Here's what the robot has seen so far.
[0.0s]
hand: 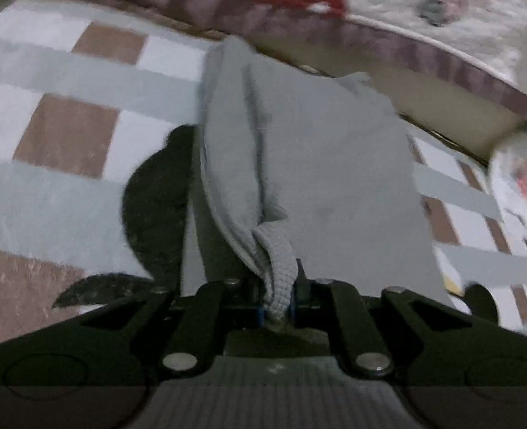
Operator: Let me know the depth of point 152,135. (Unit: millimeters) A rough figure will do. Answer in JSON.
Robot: {"answer_mm": 237}
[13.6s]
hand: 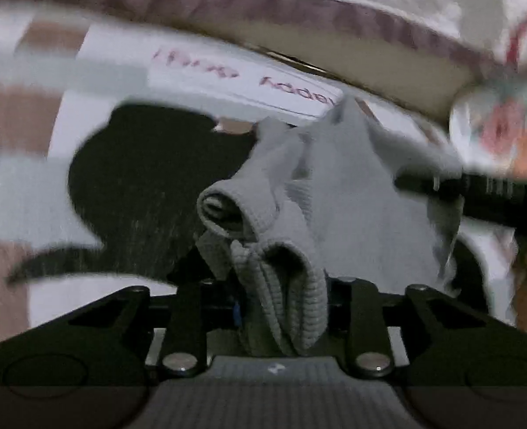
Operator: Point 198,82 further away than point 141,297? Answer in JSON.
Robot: {"answer": true}
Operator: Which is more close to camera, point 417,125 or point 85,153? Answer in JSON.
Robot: {"answer": "point 85,153"}
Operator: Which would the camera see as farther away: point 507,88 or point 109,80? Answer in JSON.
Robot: {"answer": "point 507,88"}
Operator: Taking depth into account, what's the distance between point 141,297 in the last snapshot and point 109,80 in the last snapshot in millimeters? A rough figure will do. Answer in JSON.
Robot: {"answer_mm": 244}
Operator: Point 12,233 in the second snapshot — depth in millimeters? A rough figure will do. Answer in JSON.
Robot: {"answer_mm": 144}
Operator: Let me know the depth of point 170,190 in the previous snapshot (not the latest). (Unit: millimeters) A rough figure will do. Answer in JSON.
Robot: {"answer_mm": 220}
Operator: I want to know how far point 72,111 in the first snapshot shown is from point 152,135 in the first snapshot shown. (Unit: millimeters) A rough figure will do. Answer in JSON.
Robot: {"answer_mm": 67}
